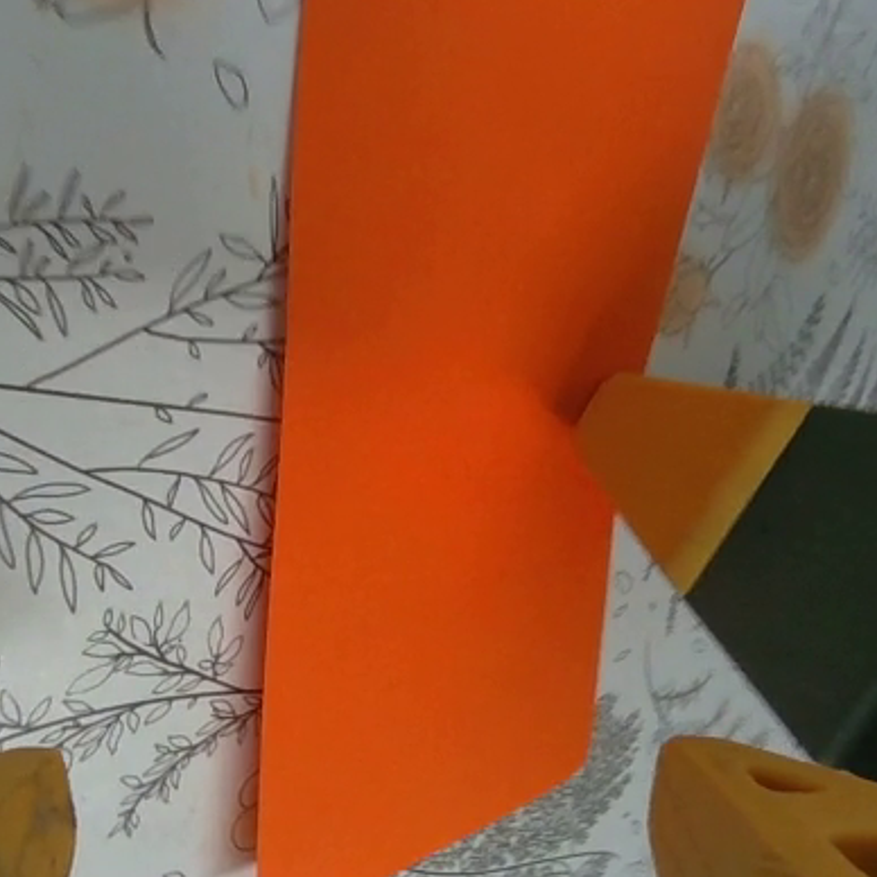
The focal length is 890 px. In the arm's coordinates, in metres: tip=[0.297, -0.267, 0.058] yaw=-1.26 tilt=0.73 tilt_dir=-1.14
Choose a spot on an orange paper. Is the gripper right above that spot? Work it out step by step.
Orange paper: at (511, 71)
Going straight down, the gripper lands at: (147, 621)
Gap right in the image ≈ 0.069 m
Gap up in the image ≈ 0.072 m
Image right, in the arm's axes = (cos(yaw), sin(yaw)) = (cos(-1.26), sin(-1.26)) = (0.306, -0.952)
Image up, in the arm's axes = (-sin(yaw), cos(yaw)) = (0.952, 0.306)
Move = gap right * image right + gap up * image up = 0.069 * (0.306, -0.952) + 0.072 * (0.952, 0.306) = (0.090, -0.044) m
Target = tip + move = (0.297, -0.267) + (0.090, -0.044) = (0.387, -0.311) m
Distance to move = sqrt(0.090^2 + (-0.044)^2) = 0.100 m
Lined up (within 0.02 m)? 0.100 >= 0.02, so no
